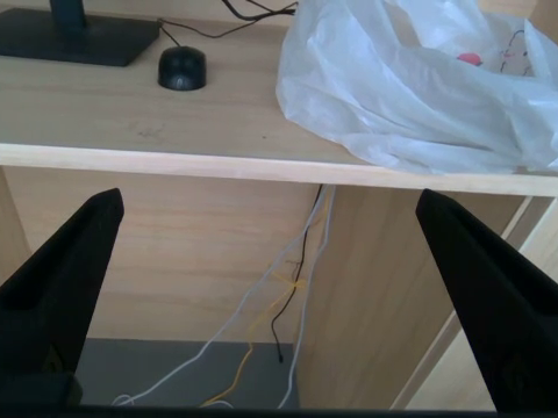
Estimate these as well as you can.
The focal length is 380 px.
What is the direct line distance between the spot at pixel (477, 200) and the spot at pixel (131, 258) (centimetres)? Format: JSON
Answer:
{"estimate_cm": 79.1}
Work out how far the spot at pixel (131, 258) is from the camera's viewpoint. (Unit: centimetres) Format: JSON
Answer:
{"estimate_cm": 92.9}
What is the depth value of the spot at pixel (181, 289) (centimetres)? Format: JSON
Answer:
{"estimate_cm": 101.0}
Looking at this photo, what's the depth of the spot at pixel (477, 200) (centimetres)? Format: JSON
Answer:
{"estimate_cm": 42.8}
